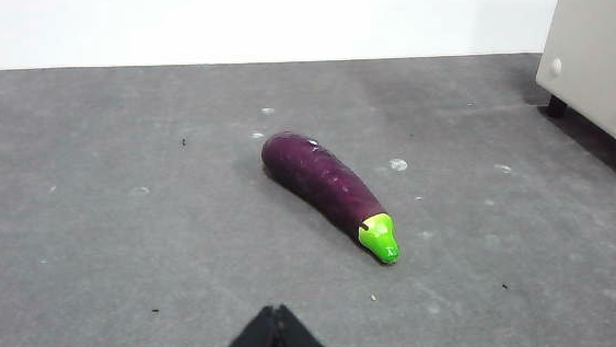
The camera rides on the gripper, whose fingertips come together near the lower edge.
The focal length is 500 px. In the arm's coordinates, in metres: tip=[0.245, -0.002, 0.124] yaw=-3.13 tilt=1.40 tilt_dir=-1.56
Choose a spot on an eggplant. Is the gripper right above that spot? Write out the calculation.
Eggplant: at (330, 191)
Spot straight below the gripper: below the image
Error right in the image: about 0.041 m
Error up in the image: about 0.236 m
Image right, in the arm's axes = (cos(yaw), sin(yaw)) = (cos(-3.13), sin(-3.13)) = (-1.000, -0.012)
Image up, in the arm's axes = (-sin(yaw), cos(yaw)) = (0.012, -1.000)
Move = error right * image right + error up * image up = 0.041 * (-1.000, -0.012) + 0.236 * (0.012, -1.000) = (-0.038, -0.236) m
Target = tip + move = (0.245, -0.002) + (-0.038, -0.236) = (0.207, -0.238) m
Distance to move = sqrt((-0.038)^2 + (-0.236)^2) = 0.239 m
Lined up (within 0.02 m)? 0.239 >= 0.02, so no
